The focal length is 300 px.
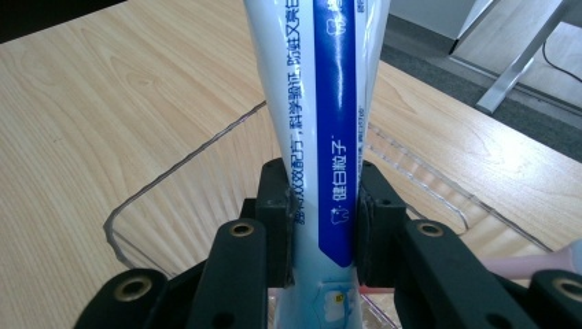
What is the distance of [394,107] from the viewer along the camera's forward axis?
282mm

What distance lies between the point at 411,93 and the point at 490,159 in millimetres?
94

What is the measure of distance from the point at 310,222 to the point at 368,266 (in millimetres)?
19

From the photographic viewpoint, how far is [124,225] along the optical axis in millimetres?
204

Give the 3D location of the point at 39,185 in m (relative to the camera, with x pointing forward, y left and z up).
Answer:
(0.221, 0.188, -0.016)

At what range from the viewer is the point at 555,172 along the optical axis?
0.24m

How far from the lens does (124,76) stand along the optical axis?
297mm

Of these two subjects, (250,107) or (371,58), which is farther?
(250,107)

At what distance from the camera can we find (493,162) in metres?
0.25

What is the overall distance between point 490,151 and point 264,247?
26.0 cm

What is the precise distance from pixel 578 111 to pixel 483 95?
0.37m

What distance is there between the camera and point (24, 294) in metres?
0.18

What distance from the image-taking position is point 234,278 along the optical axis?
0.182 ft

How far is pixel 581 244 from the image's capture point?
0.654 ft

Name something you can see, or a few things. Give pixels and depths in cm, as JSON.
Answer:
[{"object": "toothpaste tube", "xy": [323, 110], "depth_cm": 7.5}]

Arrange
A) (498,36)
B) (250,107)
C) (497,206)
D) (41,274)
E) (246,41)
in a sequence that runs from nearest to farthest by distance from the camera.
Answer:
(41,274), (497,206), (250,107), (246,41), (498,36)

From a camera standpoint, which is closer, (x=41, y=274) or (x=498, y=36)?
(x=41, y=274)

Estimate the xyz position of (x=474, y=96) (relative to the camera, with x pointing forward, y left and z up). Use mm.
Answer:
(1215, -753, 277)
